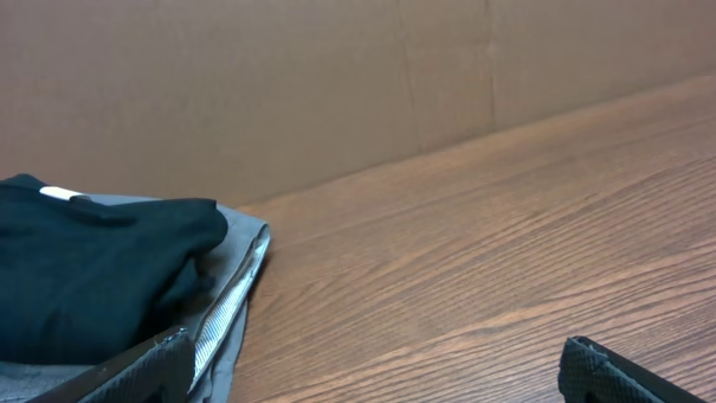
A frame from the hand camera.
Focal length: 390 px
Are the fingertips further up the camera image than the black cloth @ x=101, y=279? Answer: no
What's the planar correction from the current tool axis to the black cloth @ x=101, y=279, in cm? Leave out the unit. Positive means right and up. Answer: -19, -8
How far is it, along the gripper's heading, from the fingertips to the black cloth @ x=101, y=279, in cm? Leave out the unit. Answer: 15
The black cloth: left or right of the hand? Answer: left
